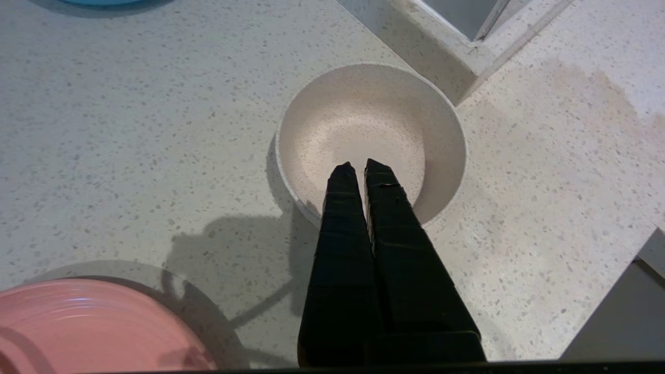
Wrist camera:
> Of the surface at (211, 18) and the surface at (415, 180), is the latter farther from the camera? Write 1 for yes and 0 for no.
0
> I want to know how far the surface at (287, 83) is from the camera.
11.1 in
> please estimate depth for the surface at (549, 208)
10.2 in
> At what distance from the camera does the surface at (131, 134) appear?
10.2 in
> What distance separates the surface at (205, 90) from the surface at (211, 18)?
3.0 in
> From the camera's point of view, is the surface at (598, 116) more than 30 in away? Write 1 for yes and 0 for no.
0
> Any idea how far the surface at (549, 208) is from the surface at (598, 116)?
4.2 in
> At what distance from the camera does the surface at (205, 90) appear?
10.8 in
